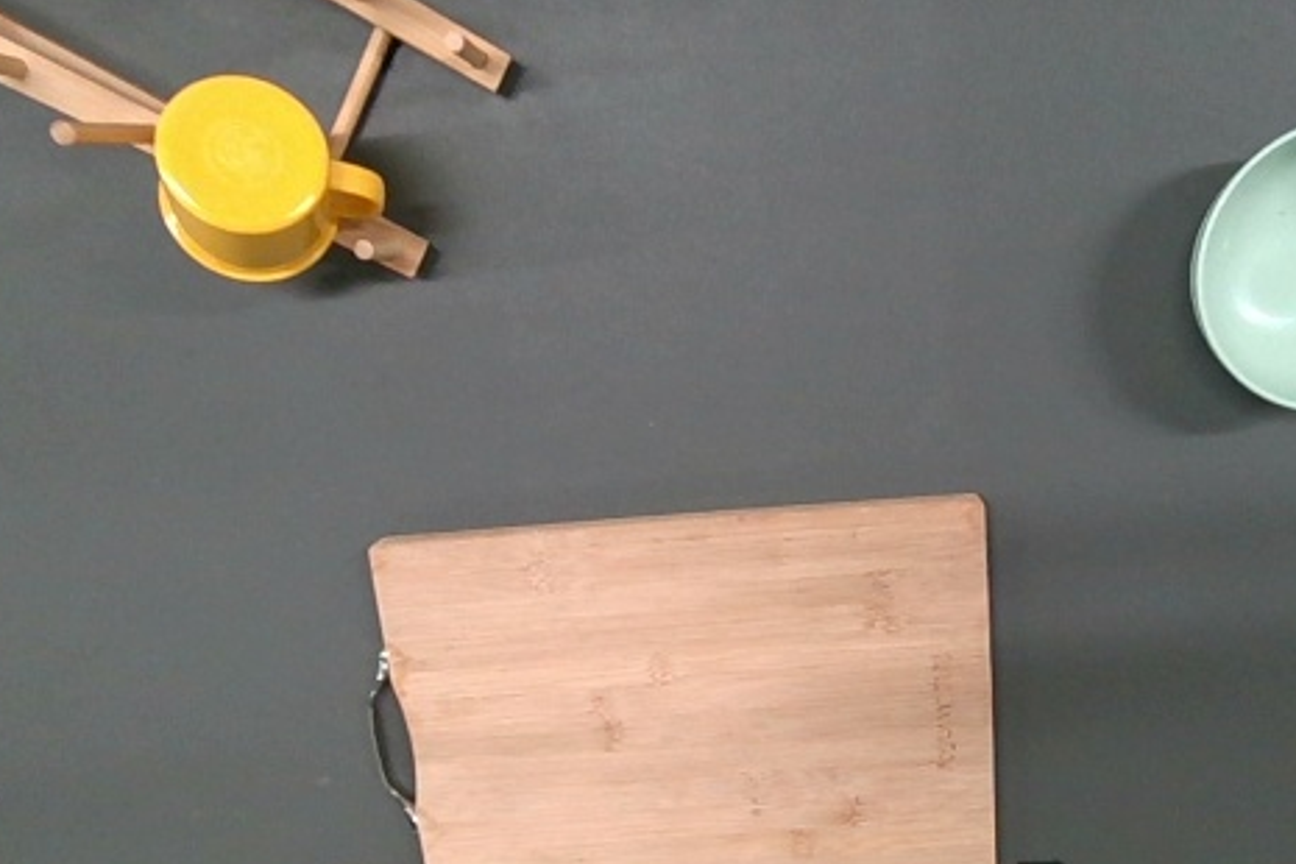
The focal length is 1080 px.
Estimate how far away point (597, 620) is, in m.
0.589
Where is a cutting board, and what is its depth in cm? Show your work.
Location: (678, 717)
Edges: (411, 735), (989, 696)
Size in the image = √((989 - 411)² + (735 - 696)²) = 579 px
Actual size ≈ 32.5 cm
Distance = focal length × actual size / size in the image = 1080 × 32.5 / 579 = 60.6 cm
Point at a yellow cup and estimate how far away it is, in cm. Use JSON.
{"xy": [255, 196], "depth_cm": 45.0}
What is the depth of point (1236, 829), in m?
0.624
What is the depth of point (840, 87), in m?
0.534
